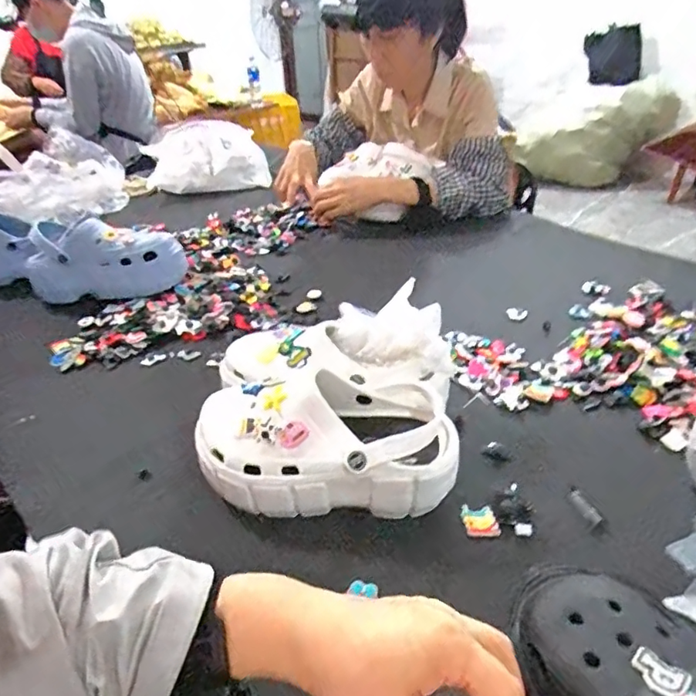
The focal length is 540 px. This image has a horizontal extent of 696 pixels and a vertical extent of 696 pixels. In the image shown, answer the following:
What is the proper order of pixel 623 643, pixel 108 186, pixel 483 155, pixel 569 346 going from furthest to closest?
1. pixel 108 186
2. pixel 483 155
3. pixel 569 346
4. pixel 623 643

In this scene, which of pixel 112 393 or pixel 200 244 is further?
pixel 200 244

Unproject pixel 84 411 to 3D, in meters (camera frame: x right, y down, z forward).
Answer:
(-0.337, 0.082, 0.686)

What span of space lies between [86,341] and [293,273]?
1.136 ft

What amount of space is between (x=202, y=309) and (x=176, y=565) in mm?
577

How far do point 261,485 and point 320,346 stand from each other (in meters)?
0.15

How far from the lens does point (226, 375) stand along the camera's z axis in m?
0.59

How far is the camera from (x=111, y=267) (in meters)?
0.83

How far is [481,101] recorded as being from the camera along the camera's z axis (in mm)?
1123

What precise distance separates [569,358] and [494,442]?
17.6 cm

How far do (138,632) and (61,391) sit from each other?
53.4cm

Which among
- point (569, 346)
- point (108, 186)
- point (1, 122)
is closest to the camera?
point (569, 346)

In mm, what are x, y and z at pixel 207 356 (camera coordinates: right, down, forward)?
(-194, 11, 738)

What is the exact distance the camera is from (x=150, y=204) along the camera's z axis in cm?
130.4

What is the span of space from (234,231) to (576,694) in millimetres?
938

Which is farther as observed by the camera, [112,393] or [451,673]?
[112,393]

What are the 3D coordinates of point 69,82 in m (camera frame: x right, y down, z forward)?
(-0.987, -0.940, 1.900)

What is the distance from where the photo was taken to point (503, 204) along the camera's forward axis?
108.7 cm

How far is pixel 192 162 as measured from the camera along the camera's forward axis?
4.328ft

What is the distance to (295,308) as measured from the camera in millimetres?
815

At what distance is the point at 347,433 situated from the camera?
0.45 m

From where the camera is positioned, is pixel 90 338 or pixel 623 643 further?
pixel 90 338

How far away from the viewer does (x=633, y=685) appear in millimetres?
281
